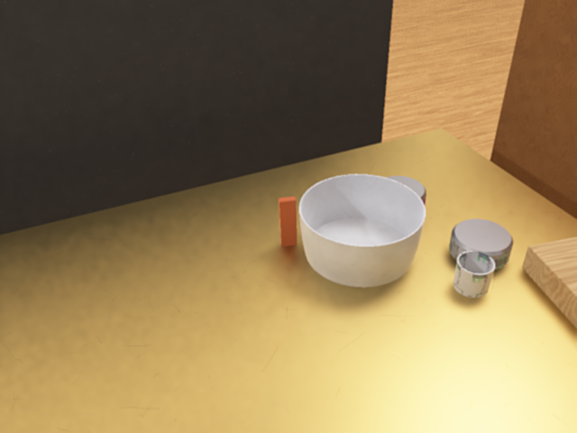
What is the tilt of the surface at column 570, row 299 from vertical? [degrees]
0

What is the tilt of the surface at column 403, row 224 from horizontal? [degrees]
81

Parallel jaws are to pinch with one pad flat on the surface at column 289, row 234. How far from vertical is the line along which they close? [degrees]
90

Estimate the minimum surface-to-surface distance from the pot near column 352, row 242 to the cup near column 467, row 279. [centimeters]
6

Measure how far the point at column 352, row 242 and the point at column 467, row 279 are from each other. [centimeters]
18

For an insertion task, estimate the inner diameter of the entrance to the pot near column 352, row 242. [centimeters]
17

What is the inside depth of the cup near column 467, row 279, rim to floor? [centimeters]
4

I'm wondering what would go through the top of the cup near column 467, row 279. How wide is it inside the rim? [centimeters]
4

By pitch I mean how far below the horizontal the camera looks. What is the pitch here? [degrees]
36

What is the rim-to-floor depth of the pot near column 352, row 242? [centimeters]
8

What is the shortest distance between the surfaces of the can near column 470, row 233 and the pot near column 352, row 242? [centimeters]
5

